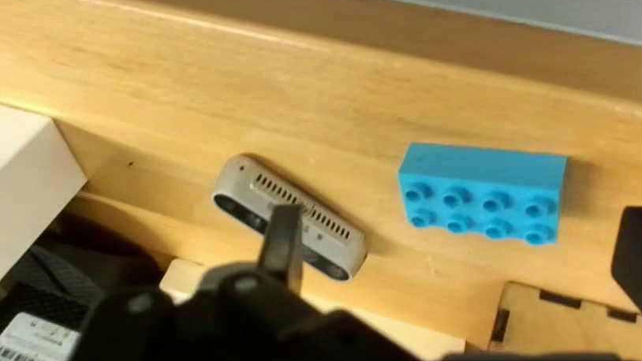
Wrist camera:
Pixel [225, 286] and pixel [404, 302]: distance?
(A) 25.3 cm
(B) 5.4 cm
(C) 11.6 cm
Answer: (A) 25.3 cm
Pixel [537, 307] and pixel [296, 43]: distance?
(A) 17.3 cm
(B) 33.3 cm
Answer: (A) 17.3 cm
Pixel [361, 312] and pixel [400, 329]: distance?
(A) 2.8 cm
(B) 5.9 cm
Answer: (A) 2.8 cm
